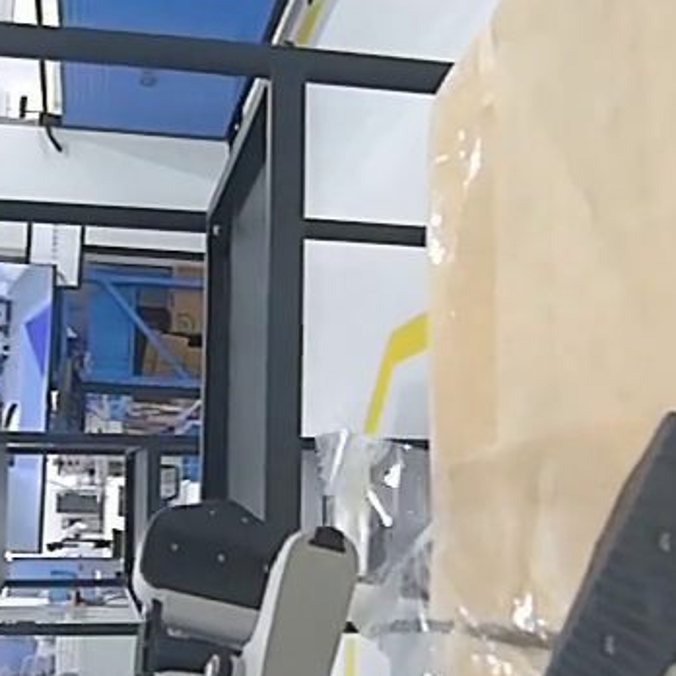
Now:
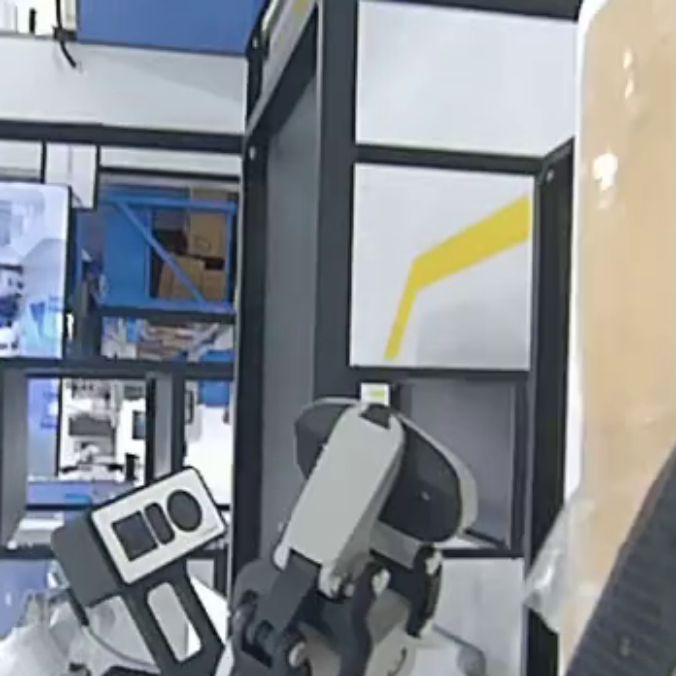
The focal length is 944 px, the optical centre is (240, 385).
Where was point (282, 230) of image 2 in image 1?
[241, 304]
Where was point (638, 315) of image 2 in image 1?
[471, 365]
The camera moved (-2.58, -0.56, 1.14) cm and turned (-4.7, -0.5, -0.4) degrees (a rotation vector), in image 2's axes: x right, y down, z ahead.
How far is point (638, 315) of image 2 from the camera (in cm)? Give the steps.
Same point in image 1: (471, 365)
Lens distortion: small
Without the rotation = (471, 365) rotated by (4.7, 0.5, 0.4) degrees = (481, 289)
Disparity in x = 481 - 638 = -157 px
Pixels from centre = 481 - 240 = 241 px
Depth = (focal length * move right - pixels from centre * move ahead) / disparity = (944 * (-2.58) - 241 * 1.14) / (-157) = (-2435.52 - 274.74) / (-157) = -2710.26 / (-157) = 17.3 cm
